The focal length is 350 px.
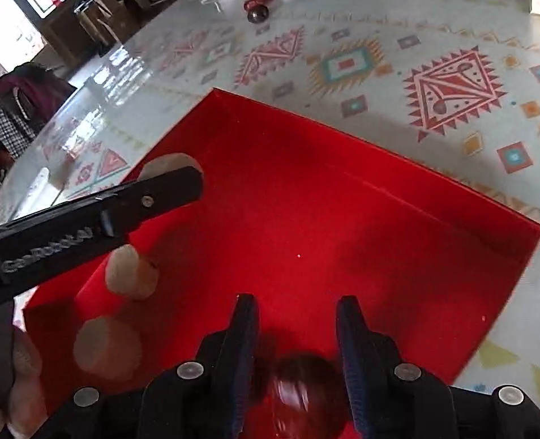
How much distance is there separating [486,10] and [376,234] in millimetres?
251

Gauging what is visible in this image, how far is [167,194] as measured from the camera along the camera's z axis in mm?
162

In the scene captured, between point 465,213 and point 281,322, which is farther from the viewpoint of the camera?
point 281,322

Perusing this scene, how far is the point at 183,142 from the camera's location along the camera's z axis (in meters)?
0.253

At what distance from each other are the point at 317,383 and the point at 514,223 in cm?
9.5

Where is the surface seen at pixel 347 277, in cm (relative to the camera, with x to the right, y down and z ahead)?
(3.7, 2.8, 16.1)

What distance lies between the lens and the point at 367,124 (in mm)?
212

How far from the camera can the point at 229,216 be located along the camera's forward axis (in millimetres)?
215

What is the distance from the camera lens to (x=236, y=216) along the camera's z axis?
0.698ft

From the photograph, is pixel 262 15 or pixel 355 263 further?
pixel 262 15

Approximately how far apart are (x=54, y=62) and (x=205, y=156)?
4.981 meters

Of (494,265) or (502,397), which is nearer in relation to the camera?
(502,397)

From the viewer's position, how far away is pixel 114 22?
3417 mm

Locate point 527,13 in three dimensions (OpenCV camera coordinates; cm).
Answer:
(22.7, -18.5, 20.5)

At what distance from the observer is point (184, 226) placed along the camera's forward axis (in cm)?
22.9

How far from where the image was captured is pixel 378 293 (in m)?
0.150

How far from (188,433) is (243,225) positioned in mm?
150
